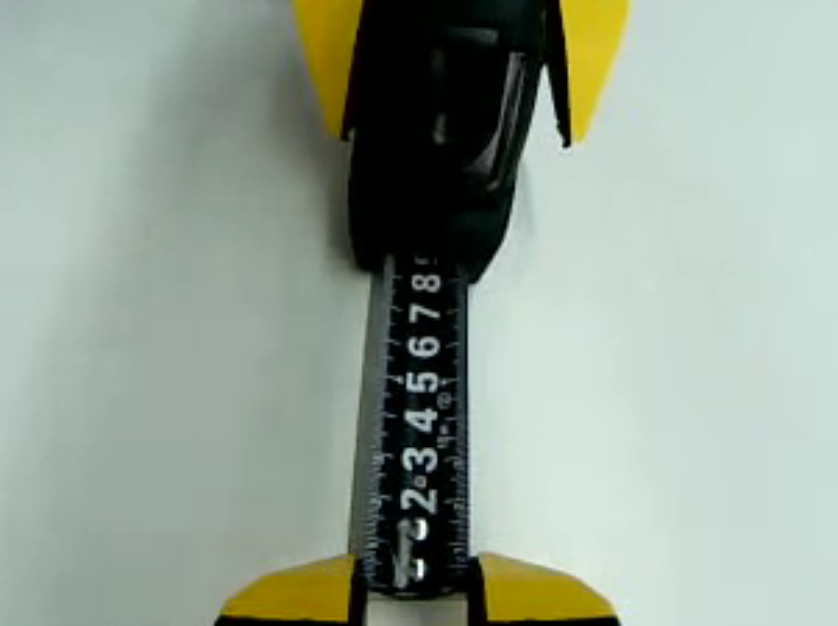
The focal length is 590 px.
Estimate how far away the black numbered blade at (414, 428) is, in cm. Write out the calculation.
Real span ≈ 2.2 cm
Edge pixels: (371, 428), (466, 428)
Span in pixels = 466 - 371 = 95 px
Distance from the camera = focal length * real span / span in pixels = 590 * 2.2 / 95 = 13.7 cm
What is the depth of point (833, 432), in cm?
15.3
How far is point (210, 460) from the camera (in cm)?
13.7
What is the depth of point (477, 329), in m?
0.166
